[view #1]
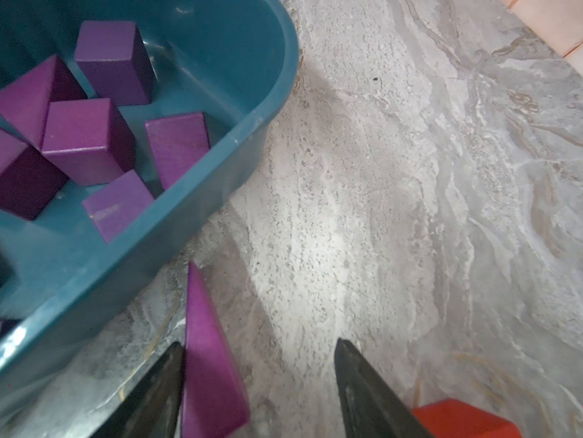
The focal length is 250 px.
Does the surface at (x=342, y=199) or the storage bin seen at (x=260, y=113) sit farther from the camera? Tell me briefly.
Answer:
The surface at (x=342, y=199) is further away.
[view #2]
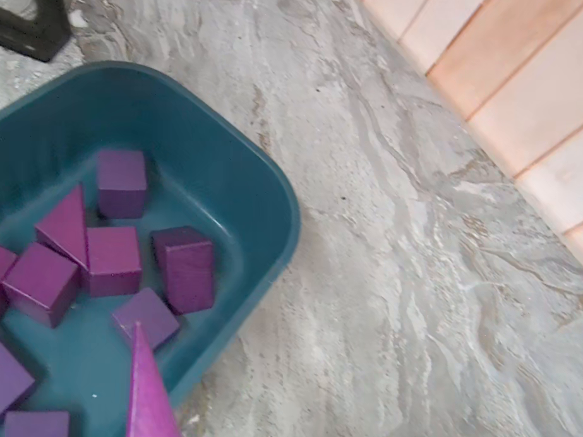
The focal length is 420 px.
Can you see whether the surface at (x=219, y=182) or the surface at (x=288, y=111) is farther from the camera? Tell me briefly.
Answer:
The more distant is the surface at (x=288, y=111).
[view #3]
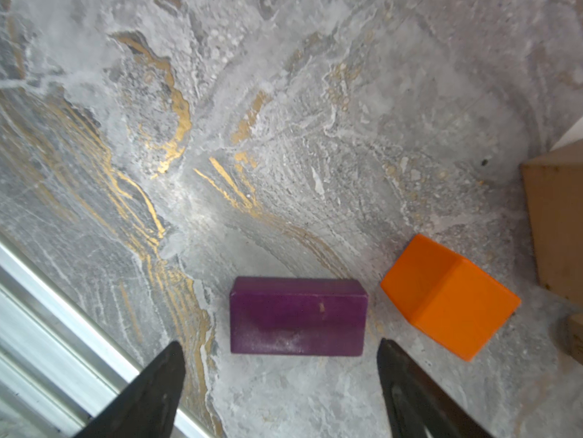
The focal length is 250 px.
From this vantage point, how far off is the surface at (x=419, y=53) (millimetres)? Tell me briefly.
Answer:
The camera is 99 mm from the surface at (x=419, y=53).
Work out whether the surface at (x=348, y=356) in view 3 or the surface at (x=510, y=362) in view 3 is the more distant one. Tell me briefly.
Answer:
I think the surface at (x=510, y=362) in view 3.
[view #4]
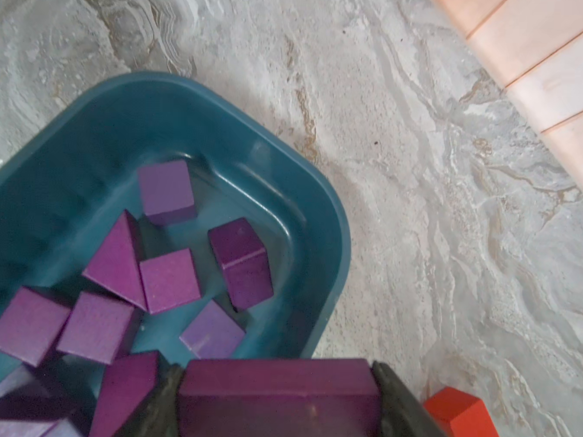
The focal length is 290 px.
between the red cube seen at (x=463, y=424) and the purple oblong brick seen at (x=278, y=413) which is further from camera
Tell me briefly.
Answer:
The red cube is deeper.
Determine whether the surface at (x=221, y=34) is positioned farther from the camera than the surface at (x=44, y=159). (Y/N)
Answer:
Y
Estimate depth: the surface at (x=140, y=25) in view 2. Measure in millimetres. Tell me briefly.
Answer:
It's about 379 mm away.
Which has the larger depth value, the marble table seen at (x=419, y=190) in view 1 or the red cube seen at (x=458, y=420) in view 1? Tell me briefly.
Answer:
The marble table is further away.
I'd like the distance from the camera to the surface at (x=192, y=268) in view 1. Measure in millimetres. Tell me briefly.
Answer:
It's 108 mm away.
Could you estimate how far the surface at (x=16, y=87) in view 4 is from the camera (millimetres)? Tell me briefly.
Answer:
Somewhere near 198 mm.
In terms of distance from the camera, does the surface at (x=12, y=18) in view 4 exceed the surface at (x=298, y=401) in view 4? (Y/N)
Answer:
Y
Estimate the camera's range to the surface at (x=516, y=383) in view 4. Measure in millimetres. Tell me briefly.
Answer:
236 mm.
